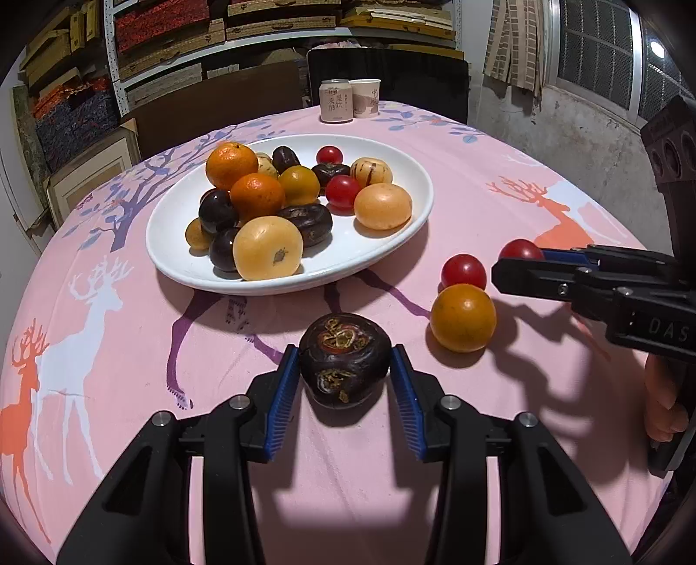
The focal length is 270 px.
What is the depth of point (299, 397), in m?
0.128
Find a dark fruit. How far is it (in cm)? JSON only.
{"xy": [345, 360], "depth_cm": 10.8}
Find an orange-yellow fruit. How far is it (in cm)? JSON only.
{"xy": [463, 318], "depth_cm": 12.2}
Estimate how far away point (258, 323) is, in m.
0.160
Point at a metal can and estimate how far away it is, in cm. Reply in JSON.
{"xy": [336, 101], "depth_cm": 41.9}
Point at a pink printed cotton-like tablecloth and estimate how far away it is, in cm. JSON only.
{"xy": [500, 183], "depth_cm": 27.8}
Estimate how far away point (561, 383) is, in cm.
11.7
